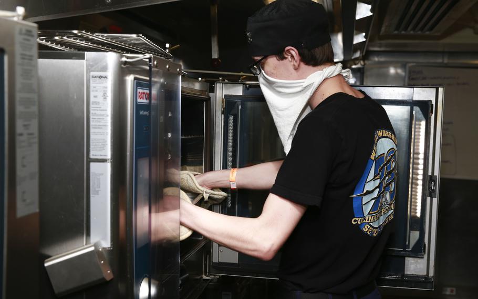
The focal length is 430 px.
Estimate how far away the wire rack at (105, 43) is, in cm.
109.9
